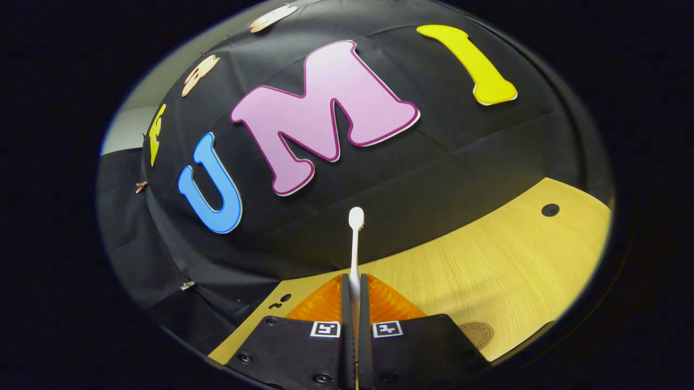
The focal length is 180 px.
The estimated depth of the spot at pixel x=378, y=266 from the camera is 45 cm.
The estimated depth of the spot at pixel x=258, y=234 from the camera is 46 cm.
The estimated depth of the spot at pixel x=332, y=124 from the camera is 31 cm.
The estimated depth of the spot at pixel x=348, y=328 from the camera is 6 cm.
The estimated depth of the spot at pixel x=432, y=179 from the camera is 34 cm.
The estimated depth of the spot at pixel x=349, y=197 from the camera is 38 cm.
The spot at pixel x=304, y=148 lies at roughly 34 cm from the camera.
